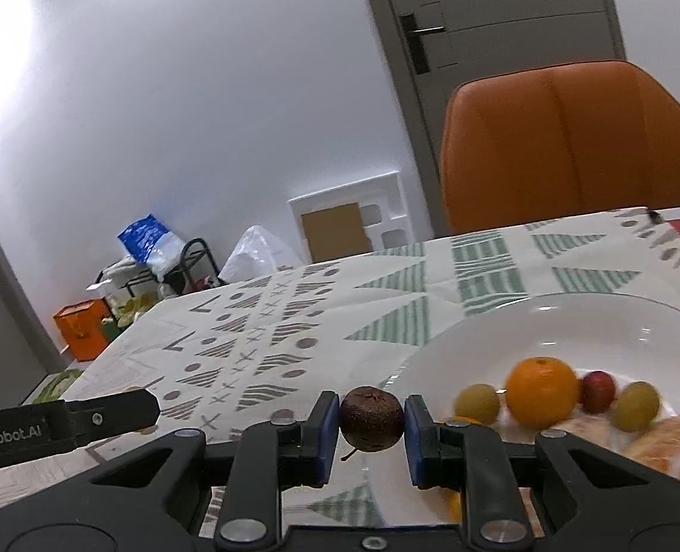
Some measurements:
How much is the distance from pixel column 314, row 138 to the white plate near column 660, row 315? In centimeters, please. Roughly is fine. 159 centimeters
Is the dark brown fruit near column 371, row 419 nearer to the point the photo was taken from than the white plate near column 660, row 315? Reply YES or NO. YES
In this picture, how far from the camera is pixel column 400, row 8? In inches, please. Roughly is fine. 54 inches
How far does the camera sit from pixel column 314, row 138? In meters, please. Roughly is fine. 1.67 meters
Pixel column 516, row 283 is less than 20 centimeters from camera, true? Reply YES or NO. NO
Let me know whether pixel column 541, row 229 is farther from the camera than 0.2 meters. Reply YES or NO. YES
